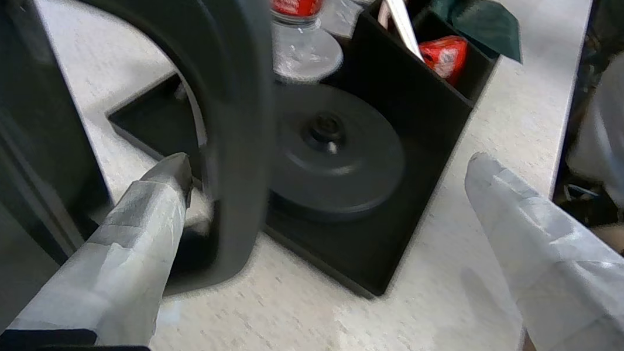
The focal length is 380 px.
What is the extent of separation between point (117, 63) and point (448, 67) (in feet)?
1.061

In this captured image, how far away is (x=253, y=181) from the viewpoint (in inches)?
4.39

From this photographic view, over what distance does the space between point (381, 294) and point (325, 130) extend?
0.131 metres

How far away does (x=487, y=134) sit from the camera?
40.6 centimetres

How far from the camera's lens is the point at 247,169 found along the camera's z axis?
0.352 feet

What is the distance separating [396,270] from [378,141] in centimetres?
11.7

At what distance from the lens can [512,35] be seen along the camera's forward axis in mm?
382

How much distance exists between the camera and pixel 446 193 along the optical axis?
343mm

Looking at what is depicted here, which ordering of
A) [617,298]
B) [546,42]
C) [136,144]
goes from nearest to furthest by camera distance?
[617,298] < [136,144] < [546,42]

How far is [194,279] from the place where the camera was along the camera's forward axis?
14.8 centimetres

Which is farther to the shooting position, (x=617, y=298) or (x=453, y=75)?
(x=453, y=75)

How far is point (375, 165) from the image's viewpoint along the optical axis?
0.314 m

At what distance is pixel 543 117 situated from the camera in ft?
1.464

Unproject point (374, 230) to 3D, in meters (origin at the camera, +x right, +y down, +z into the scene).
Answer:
(0.047, 0.042, 0.291)

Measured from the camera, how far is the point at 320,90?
35.9 cm

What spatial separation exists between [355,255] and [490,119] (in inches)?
9.94

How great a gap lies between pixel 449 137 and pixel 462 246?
0.317 feet

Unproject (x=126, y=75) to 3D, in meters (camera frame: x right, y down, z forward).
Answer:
(-0.182, -0.099, 0.365)

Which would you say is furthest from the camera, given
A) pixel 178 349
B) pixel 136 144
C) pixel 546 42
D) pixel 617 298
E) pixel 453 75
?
pixel 546 42

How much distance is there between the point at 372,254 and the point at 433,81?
15.2cm

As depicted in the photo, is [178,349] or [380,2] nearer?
[178,349]

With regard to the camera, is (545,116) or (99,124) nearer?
(99,124)

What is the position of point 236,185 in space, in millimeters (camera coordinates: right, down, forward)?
(-22, 3, 111)
